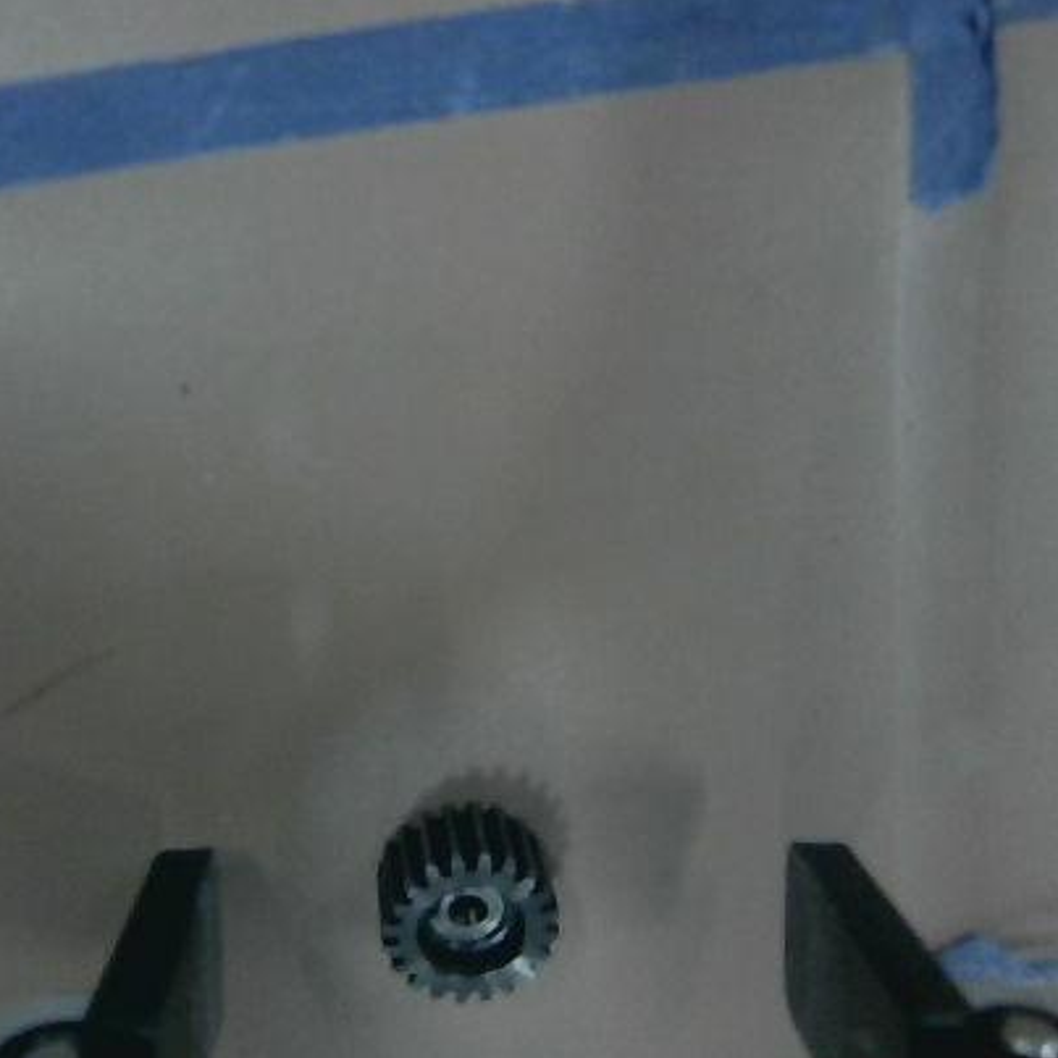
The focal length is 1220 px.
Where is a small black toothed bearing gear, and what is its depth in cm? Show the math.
Pixel: (468, 914)
Opposite edges: (456, 808), (477, 996)
Size in the image = √((477 - 456)² + (996 - 808)²) = 189 px
Real size ≈ 2.5 cm
Depth = focal length · real size / size in the image = 1220 · 2.5 / 189 = 16.1 cm
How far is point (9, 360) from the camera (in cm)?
13.2
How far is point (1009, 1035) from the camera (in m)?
0.106
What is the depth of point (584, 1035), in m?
0.168
